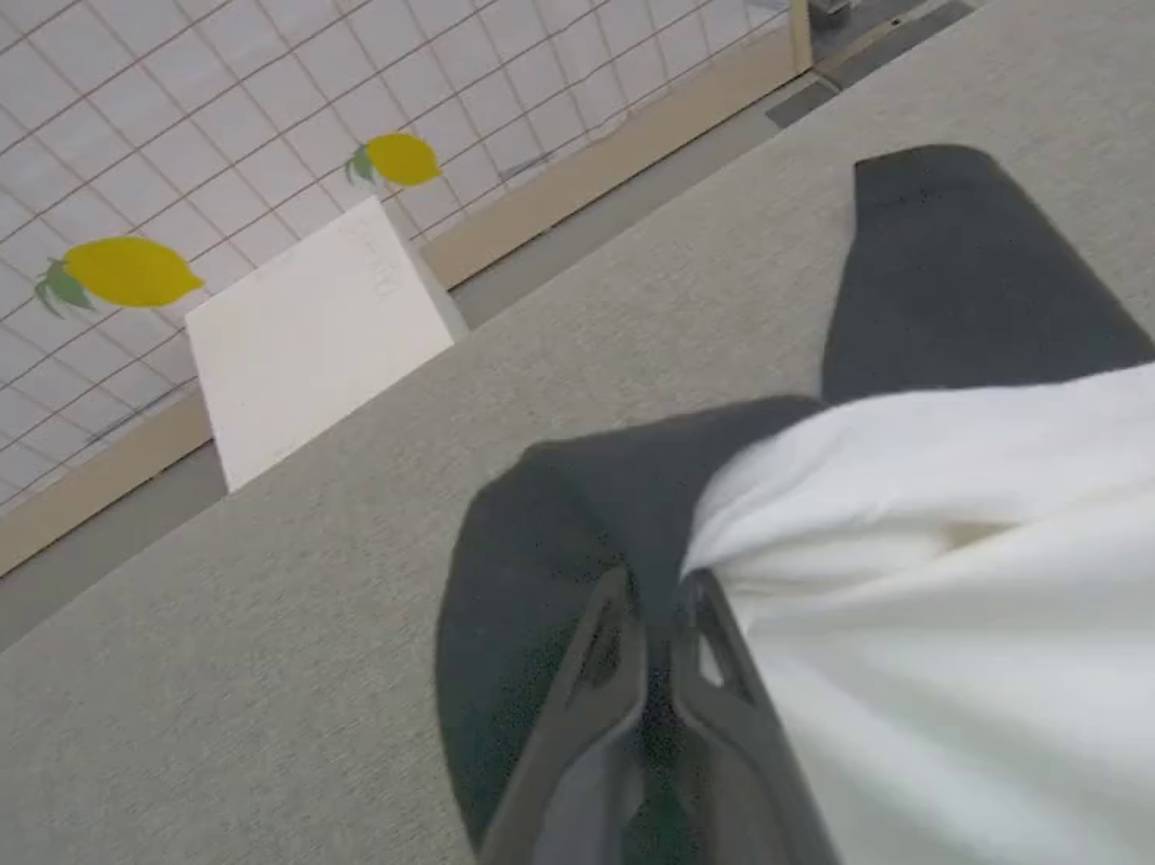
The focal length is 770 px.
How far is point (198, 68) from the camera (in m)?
0.60
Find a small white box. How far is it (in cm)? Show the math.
Position in the image: (312, 334)
Opposite edges: (206, 405), (421, 261)
Size in pixels = √((421 − 206)² + (405 − 261)²) = 259 px
Real size ≈ 23.3 cm
Distance from the camera = focal length × real size ÷ size in pixels = 770 × 23.3 ÷ 259 = 69.3 cm
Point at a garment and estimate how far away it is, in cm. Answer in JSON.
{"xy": [959, 201], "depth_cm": 26.0}
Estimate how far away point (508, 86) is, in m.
0.73
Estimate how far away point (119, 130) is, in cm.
60.6
